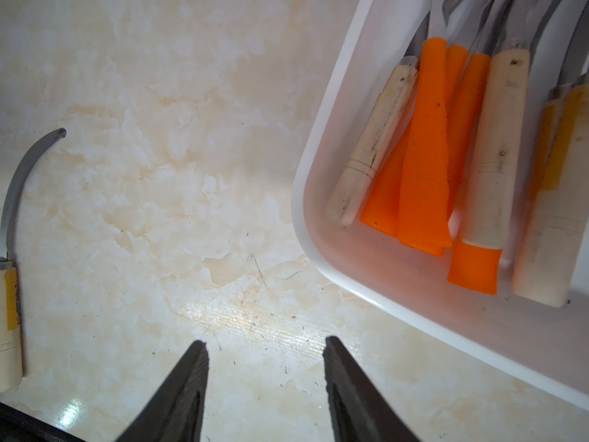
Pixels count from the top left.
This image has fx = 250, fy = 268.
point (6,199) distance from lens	25.9 cm
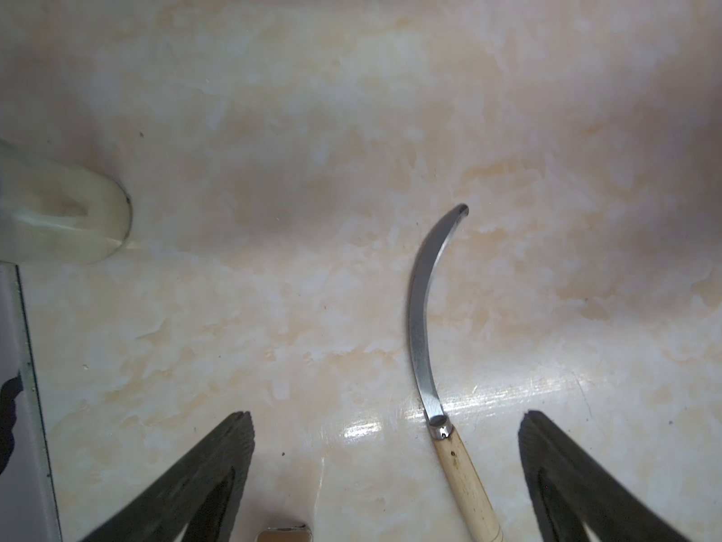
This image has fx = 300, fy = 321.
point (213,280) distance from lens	24.0 cm
